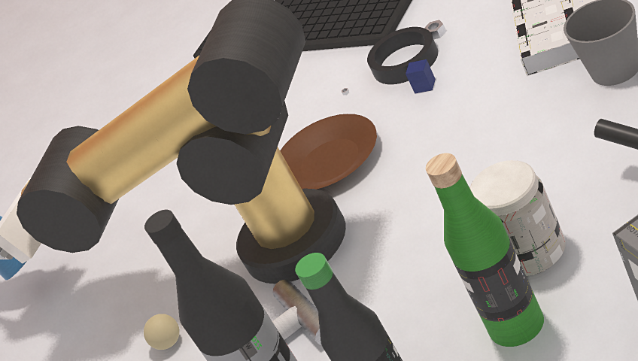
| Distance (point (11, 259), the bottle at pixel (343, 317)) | 0.65 m |
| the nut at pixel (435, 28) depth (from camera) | 1.75 m |
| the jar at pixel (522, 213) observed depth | 1.28 m |
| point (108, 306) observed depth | 1.60 m |
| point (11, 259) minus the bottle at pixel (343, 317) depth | 0.49 m |
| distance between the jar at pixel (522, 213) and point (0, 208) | 0.94 m |
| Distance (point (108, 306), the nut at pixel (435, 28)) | 0.59 m |
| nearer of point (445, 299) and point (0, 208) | Point (445, 299) |
